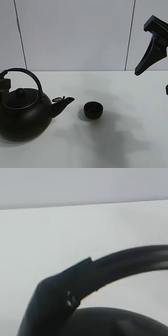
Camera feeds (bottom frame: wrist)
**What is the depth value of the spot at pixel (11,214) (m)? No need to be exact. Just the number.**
0.51

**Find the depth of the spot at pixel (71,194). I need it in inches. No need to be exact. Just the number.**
22

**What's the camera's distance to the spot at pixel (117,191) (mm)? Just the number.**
570

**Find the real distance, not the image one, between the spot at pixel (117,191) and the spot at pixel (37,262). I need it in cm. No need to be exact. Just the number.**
19

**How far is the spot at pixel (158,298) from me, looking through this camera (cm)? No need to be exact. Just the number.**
41

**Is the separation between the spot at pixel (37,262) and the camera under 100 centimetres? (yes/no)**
Yes.

